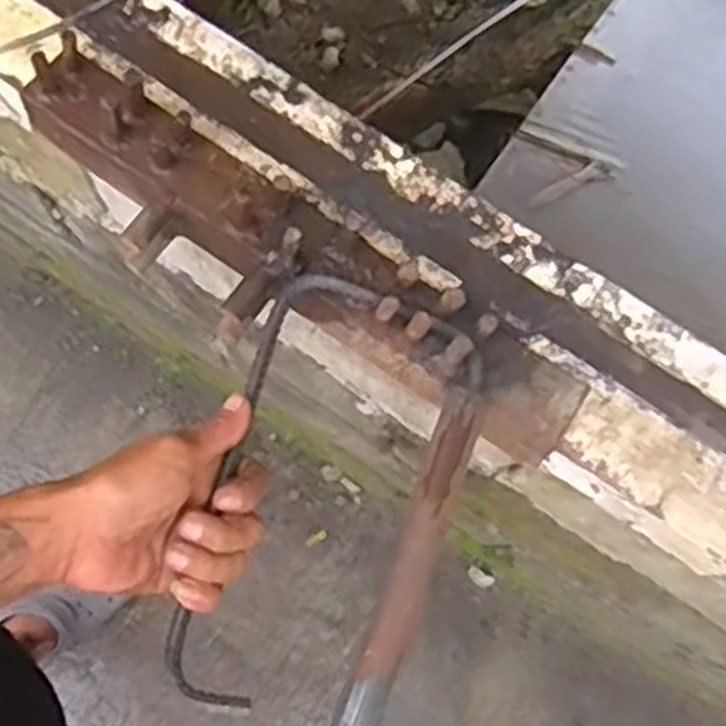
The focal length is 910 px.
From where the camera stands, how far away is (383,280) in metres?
0.576

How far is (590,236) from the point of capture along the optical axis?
1.351 metres

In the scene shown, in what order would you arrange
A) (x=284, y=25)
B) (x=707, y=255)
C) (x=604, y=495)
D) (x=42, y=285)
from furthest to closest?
1. (x=284, y=25)
2. (x=42, y=285)
3. (x=707, y=255)
4. (x=604, y=495)

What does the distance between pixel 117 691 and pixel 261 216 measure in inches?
38.97

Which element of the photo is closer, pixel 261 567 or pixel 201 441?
pixel 201 441

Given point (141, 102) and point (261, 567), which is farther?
point (261, 567)

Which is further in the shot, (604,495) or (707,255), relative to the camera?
(707,255)

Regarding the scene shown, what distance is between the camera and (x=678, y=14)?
3.060 ft

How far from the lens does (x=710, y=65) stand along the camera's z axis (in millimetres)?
990

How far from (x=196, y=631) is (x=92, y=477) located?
947 mm

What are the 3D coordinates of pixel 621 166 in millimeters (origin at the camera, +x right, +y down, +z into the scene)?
(345, -264, 1228)

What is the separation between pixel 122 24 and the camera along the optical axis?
0.607m

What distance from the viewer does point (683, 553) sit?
575 mm

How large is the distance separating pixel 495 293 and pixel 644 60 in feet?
1.878

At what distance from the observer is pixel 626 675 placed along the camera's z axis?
54.43 inches

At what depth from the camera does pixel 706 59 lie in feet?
3.232

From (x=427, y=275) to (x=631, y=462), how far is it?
171 mm

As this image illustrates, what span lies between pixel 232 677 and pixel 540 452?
916 mm

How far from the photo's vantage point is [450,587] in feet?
4.550

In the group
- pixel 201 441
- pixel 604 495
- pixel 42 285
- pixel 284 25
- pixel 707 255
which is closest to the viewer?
pixel 201 441

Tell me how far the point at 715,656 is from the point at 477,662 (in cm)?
49.3

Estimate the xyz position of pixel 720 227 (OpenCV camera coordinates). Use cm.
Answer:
(47.4, -18.0, 122.7)

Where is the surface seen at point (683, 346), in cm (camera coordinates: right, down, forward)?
(20.7, -1.1, 59.9)
